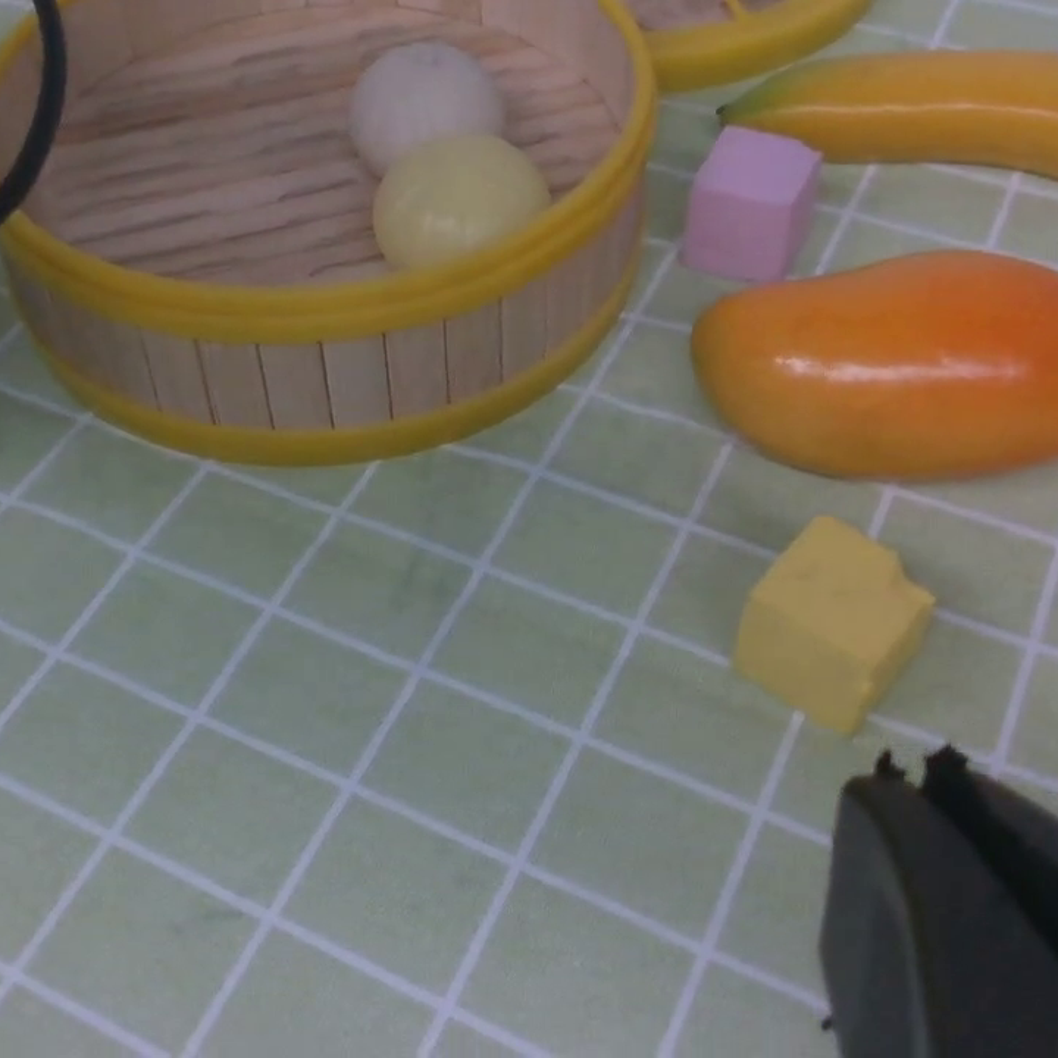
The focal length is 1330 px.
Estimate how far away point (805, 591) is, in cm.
33.5
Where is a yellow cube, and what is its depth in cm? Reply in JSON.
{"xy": [832, 622], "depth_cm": 33.0}
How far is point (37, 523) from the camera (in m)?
0.412
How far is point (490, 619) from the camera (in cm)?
37.8
